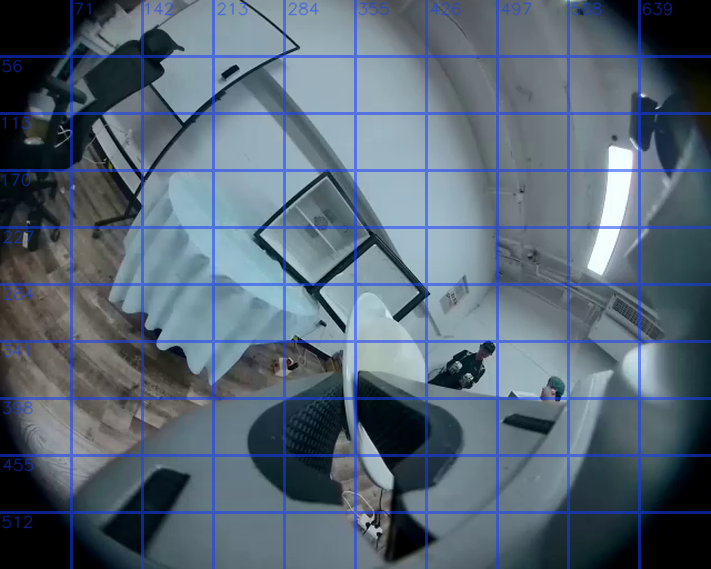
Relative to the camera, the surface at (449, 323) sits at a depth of 2.4 m.
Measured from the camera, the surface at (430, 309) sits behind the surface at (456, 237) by 0.3 m.
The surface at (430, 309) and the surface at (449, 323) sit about 0.7 m from each other.
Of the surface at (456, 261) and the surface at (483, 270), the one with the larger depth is the surface at (483, 270).
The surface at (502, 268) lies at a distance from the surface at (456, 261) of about 1.3 m.
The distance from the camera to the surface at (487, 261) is 2.2 m.
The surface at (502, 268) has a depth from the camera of 2.3 m.
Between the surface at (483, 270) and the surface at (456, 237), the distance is 1.0 m.
